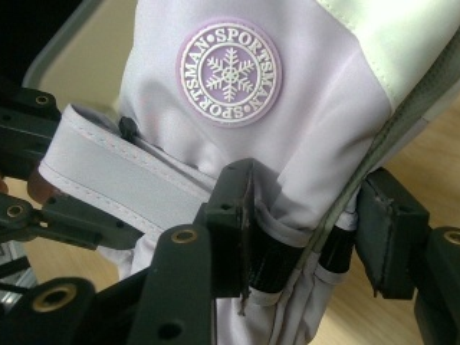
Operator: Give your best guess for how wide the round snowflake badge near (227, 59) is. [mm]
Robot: 28
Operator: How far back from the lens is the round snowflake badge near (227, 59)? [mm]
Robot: 85
